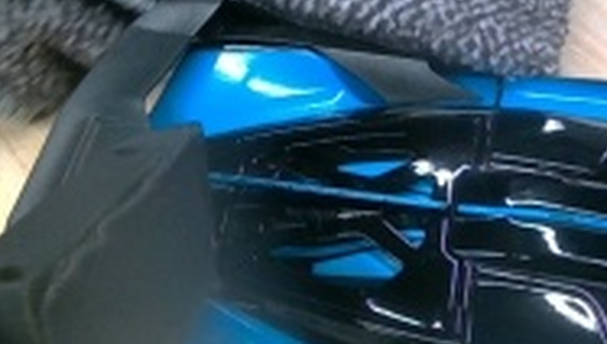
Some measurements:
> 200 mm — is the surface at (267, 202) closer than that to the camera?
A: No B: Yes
B
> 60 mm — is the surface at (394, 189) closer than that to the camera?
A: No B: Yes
A
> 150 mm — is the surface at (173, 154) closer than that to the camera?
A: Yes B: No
A
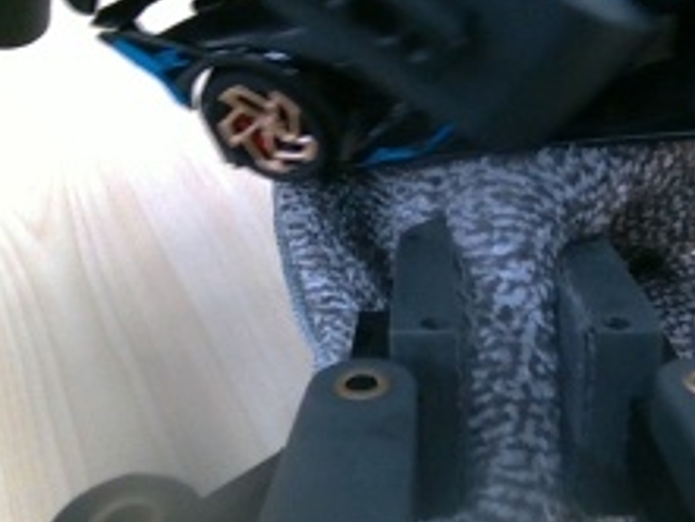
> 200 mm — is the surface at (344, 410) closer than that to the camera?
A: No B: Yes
B
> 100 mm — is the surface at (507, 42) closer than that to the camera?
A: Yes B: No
A
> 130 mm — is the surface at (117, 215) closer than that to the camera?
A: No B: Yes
A
